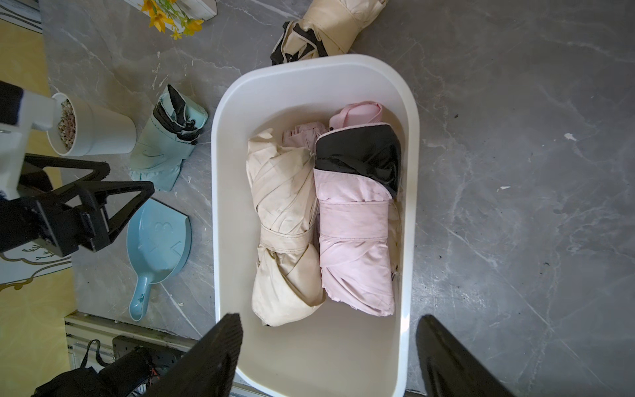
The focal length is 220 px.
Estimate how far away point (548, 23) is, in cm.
21.4
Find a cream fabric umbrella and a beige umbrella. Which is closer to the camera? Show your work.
Cream fabric umbrella: at (287, 295), depth: about 20.6 cm
Beige umbrella: at (322, 35), depth: about 23.8 cm
Comparison: 20.6 < 23.8
Closer to the camera: cream fabric umbrella
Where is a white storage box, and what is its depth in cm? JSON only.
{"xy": [340, 352], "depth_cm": 21.8}
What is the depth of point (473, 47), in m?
0.237
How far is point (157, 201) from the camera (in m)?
0.423
